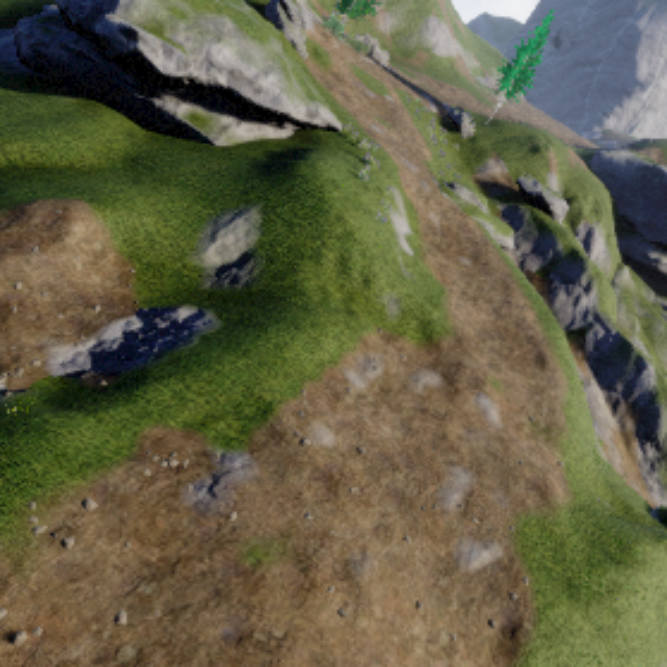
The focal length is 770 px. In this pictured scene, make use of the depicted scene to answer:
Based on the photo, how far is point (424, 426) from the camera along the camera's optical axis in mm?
27603

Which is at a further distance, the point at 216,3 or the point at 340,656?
the point at 216,3

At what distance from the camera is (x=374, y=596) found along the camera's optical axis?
21.1 meters

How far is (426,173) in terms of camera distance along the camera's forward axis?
4631 cm

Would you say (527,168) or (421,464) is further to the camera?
(527,168)

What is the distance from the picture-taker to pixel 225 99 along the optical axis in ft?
128

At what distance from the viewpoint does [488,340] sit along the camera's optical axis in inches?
1366

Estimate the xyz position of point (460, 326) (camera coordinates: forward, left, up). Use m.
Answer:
(34.09, -5.84, 0.42)

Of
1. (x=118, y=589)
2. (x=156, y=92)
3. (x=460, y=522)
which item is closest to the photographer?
(x=118, y=589)

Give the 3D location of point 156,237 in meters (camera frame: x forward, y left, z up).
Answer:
(31.53, 6.77, 3.96)

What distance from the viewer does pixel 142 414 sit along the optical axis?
23.1 m

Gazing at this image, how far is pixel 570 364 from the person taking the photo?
1435 inches

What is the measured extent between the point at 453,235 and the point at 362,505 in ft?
72.9

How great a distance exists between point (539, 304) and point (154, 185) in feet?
65.8

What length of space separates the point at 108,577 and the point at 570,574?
13677 millimetres

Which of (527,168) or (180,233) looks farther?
(527,168)

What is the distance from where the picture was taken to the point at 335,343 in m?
28.8

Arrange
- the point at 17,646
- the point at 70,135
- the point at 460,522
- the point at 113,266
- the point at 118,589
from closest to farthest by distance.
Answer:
1. the point at 17,646
2. the point at 118,589
3. the point at 460,522
4. the point at 113,266
5. the point at 70,135

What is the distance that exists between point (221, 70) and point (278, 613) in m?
26.8

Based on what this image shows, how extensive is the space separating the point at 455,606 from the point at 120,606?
9.16 meters

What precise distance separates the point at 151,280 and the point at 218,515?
1217cm

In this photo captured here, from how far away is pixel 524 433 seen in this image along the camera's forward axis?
30311 mm

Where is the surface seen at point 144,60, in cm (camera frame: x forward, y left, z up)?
(3530, 836, 1252)
